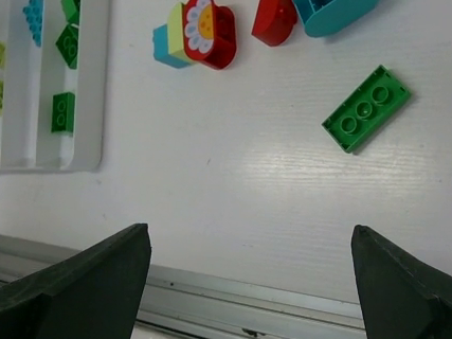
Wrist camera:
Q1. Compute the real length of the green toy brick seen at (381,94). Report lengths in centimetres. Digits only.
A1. 6.4

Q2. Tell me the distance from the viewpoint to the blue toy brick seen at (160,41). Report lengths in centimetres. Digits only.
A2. 39.9

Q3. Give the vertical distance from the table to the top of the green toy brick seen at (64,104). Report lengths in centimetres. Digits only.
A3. 2.4

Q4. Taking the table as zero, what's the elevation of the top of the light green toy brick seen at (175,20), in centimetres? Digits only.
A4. 3.2

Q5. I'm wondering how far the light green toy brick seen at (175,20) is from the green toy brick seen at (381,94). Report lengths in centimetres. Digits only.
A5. 20.8

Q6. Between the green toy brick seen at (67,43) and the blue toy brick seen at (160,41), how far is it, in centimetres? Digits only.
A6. 16.7

